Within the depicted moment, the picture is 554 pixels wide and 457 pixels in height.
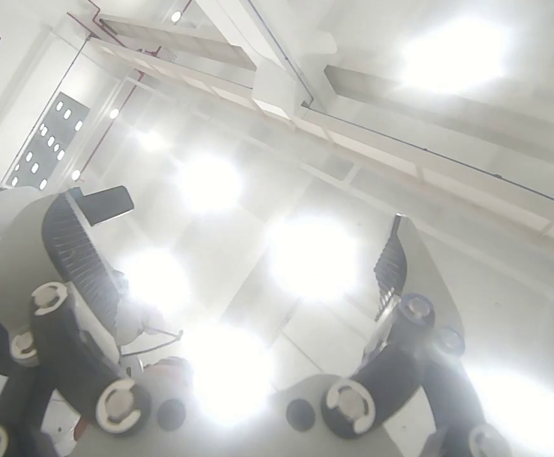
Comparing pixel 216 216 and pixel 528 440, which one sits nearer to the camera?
pixel 528 440

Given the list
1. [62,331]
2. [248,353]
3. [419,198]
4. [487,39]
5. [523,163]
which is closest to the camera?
[62,331]

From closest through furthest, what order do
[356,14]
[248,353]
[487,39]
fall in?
[487,39]
[356,14]
[248,353]

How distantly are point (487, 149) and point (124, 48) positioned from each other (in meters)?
8.340

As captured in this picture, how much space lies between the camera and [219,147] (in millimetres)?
6796

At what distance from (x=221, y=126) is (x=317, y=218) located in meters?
3.165

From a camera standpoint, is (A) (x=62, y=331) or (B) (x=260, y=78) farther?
(B) (x=260, y=78)

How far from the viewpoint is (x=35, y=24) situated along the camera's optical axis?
5938 mm

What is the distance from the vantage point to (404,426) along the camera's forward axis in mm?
4341

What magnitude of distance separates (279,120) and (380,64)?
234.7 centimetres

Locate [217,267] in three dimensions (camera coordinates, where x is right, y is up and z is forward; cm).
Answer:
(-122.6, -80.6, 627.0)

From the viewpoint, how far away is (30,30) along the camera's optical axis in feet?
19.316

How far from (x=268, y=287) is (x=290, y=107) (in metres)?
3.480

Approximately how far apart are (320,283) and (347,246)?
0.840 metres

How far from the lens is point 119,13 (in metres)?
6.916

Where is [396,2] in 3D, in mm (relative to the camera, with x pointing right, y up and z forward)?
(1719, 3211, 4191)

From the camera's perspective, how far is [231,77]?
6877 mm

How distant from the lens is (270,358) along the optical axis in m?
5.896

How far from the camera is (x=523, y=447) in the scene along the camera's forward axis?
3.821 meters

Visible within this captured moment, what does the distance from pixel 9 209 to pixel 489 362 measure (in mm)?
5658

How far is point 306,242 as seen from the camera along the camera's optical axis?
5.925 m

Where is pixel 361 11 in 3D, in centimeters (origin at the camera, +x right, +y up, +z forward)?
(132.9, 335.7, 453.9)
